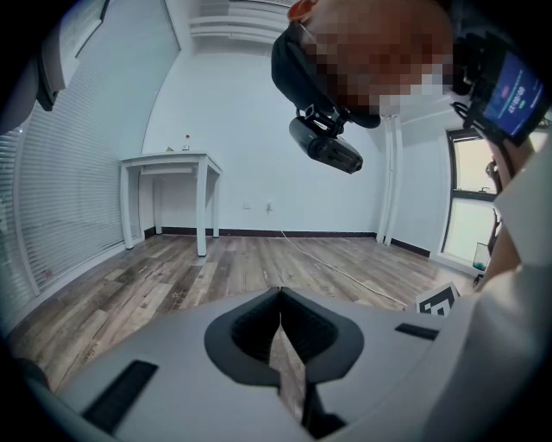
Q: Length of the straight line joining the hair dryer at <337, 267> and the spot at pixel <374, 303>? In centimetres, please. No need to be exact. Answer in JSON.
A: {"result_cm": null}
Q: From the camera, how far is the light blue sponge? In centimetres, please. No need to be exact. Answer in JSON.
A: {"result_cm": null}
Q: Give the pixel coordinates of a white table. Answer in JSON.
A: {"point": [169, 163]}
